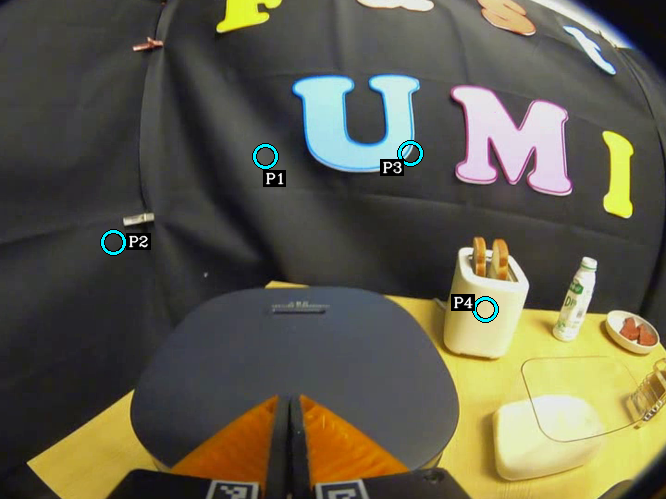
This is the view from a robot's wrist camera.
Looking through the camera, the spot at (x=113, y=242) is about 28.0 inches away.
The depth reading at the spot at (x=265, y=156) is 30.7 inches.
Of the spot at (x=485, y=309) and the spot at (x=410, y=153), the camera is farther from the spot at (x=410, y=153).
